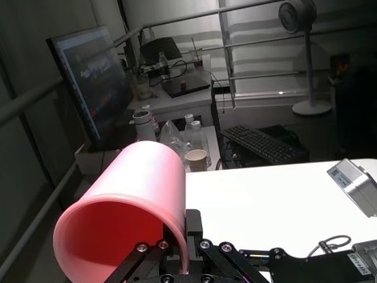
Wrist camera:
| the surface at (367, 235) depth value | 0.536 metres |
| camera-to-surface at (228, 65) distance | 3.462 metres |
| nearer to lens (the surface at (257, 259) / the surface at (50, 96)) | the surface at (257, 259) |
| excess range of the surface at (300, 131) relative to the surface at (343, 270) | 2.453 metres |
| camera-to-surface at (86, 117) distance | 0.956 metres |
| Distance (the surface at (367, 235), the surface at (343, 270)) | 0.232 metres |
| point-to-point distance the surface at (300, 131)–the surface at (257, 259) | 2.579 metres |
